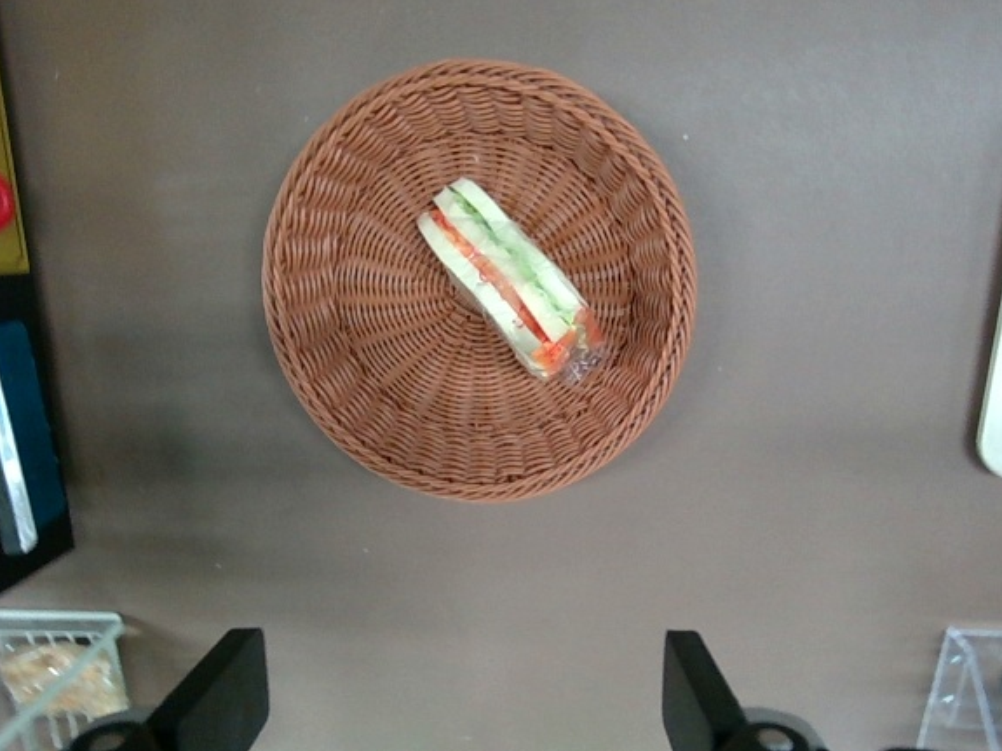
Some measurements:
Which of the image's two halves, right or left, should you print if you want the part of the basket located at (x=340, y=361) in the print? left
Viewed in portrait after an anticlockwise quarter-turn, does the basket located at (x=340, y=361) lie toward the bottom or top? bottom
